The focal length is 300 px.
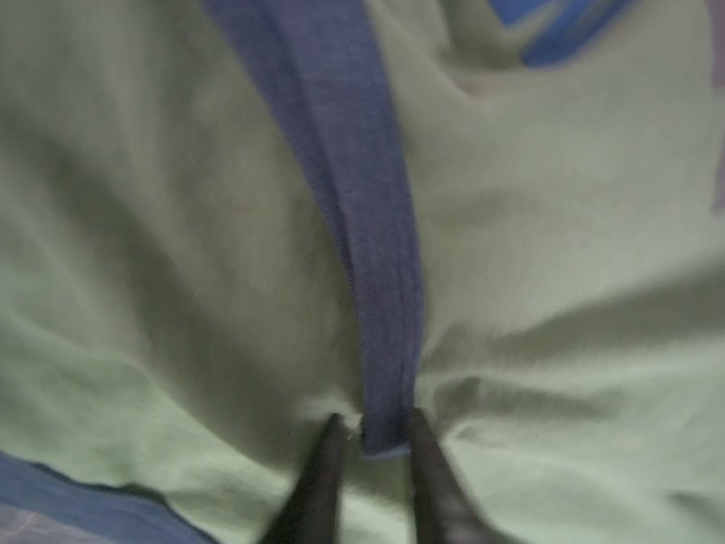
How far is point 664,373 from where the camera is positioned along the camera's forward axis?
95 mm

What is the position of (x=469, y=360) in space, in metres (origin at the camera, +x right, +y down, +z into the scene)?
(0.037, 0.028, 0.104)

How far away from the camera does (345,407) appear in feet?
0.376

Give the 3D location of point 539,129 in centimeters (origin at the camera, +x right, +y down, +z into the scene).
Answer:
(4.8, -3.6, 7.8)

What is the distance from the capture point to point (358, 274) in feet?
0.322

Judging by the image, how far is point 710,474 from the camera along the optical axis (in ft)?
0.340

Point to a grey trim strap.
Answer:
[365, 188]

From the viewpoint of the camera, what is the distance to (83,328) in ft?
0.335

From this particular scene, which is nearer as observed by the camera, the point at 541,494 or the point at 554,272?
the point at 554,272

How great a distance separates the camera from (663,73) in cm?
7.4

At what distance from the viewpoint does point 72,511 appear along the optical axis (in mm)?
124

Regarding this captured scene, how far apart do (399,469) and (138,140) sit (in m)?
0.136

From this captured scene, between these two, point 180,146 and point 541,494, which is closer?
point 180,146

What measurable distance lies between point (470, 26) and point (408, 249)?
0.188 feet

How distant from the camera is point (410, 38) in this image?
0.076 metres

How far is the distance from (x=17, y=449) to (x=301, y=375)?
10.1 cm

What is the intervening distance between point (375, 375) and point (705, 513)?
13.9 centimetres
